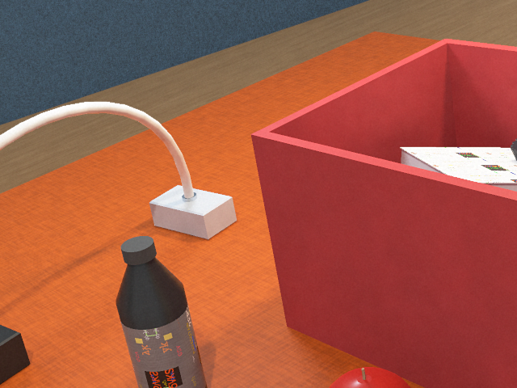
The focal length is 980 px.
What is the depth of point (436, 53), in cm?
109.1
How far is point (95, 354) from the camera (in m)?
1.053
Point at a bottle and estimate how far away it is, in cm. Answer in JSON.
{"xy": [157, 321], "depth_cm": 87.8}
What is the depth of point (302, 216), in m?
0.939
